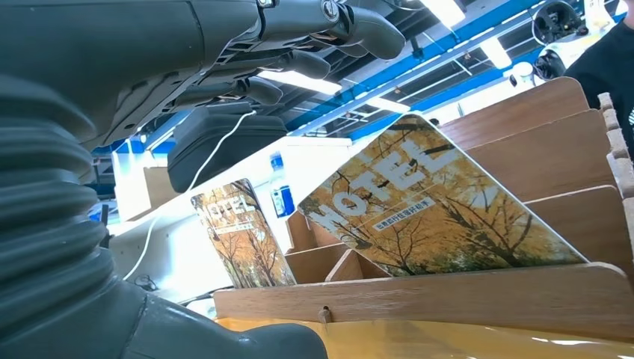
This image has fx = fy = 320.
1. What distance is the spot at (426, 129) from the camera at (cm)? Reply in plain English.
The spot at (426, 129) sits 6.7 cm from the camera.
